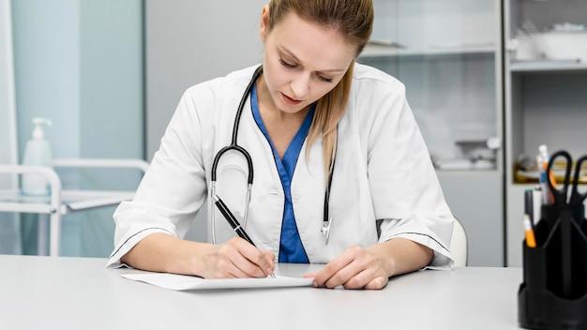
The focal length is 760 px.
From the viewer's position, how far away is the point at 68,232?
2469 millimetres

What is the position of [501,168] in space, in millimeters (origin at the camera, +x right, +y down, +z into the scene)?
(701, 11, 2557)

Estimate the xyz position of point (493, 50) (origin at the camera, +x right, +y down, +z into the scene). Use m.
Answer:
(0.68, -0.39, 2.59)

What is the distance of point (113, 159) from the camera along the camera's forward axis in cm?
268

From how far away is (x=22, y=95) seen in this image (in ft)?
7.76

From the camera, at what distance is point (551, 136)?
2.80 m

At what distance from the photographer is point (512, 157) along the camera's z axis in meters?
2.56

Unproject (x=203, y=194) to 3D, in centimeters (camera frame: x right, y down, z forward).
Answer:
(-18, 6, 148)

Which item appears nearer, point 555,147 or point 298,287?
point 298,287

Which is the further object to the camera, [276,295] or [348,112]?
[348,112]

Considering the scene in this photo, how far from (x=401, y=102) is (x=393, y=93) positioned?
0.02m

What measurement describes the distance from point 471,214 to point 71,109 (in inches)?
54.4

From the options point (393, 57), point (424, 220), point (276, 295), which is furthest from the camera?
point (393, 57)

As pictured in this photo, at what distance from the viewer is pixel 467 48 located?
8.72 feet

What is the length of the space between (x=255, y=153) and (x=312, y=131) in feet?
0.38

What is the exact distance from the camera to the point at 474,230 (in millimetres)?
2582

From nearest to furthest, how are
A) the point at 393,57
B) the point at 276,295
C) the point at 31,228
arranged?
the point at 276,295 → the point at 31,228 → the point at 393,57

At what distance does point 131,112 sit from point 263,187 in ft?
5.29

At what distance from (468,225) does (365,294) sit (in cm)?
162

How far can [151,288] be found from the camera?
3.52 ft

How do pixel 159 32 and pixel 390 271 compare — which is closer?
pixel 390 271

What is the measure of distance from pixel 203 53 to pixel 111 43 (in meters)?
0.36

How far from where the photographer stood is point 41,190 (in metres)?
2.21
